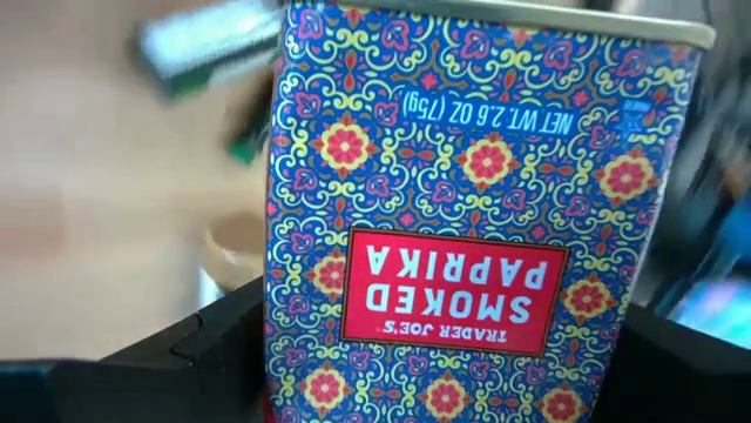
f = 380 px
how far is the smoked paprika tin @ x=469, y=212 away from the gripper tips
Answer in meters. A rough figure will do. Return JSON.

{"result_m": 0.05}

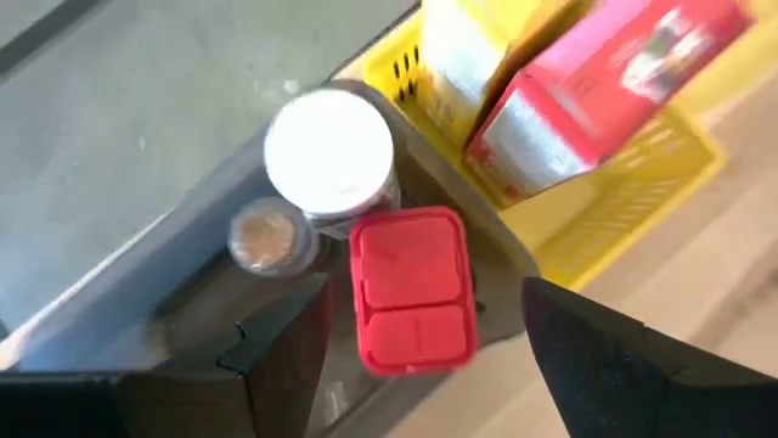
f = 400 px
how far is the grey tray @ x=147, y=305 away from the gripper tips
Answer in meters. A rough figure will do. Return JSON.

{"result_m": 0.20}

